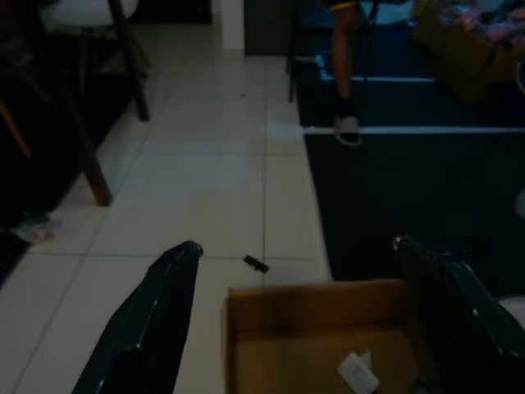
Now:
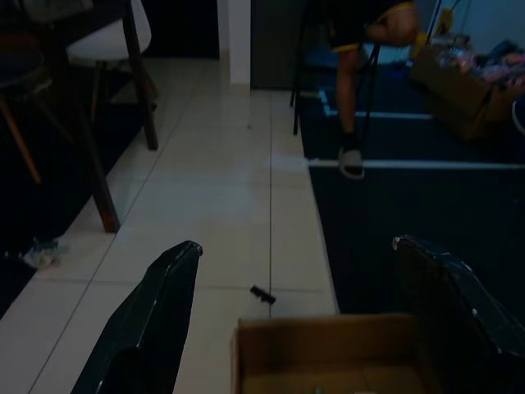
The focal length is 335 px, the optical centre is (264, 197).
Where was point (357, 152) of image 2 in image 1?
[353, 118]
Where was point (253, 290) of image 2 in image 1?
[246, 259]
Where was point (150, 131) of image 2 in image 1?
[141, 102]
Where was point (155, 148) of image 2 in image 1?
[147, 120]
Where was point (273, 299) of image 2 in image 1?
[267, 267]
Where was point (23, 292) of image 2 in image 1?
[19, 266]
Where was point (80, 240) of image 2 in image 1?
[74, 214]
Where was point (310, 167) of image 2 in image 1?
[305, 135]
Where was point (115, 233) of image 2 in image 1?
[108, 206]
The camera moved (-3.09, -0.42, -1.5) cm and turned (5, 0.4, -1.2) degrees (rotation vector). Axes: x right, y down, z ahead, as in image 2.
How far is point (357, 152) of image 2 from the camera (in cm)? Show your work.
In image 1: (353, 118)
Lens distortion: small
Corrected for the turn = (353, 118) rotated by (-5, -0.4, 1.2) degrees = (350, 150)
Parallax in x = 350 - 357 = -7 px, too small to triangulate
Depth by eye: about 145.9 cm
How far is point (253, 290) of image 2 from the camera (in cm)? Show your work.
In image 1: (246, 259)
Lens distortion: small
Corrected for the turn = (246, 259) rotated by (-5, -0.4, 1.2) degrees = (242, 289)
Parallax in x = 242 - 253 = -11 px
Pixels from centre = 242 - 264 = -22 px
Depth = (focal length * move right - pixels from centre * move ahead) / parallax = (335 * (-3.09) - (-22) * (-1.5)) / (-11) = (-1035.15 - 33) / (-11) = -1068.15 / (-11) = 97.1 cm
